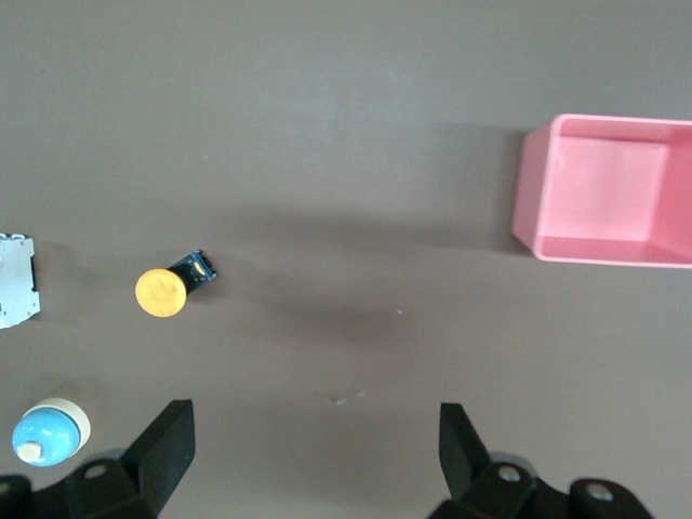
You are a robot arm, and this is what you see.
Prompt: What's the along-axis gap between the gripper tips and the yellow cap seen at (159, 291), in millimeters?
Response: approx. 161 mm

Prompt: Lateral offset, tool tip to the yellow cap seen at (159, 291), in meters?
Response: left: 0.133 m

